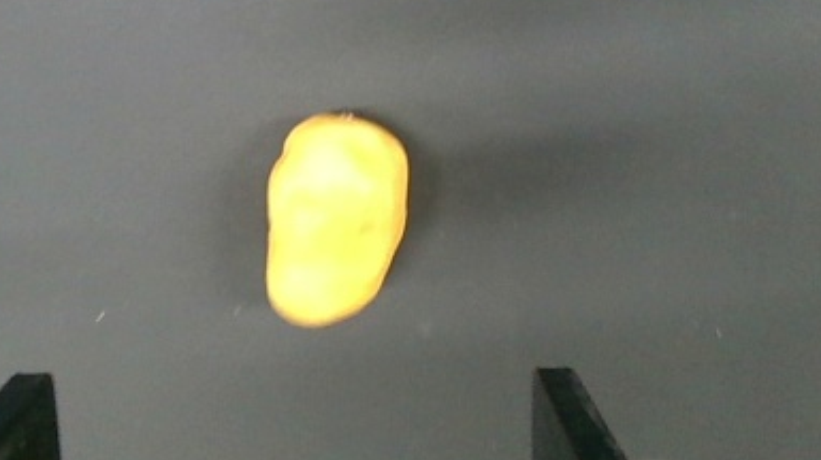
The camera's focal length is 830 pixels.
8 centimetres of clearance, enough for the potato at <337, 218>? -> yes
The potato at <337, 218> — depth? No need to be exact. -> around 34 centimetres
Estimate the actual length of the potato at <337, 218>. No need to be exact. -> around 9 centimetres
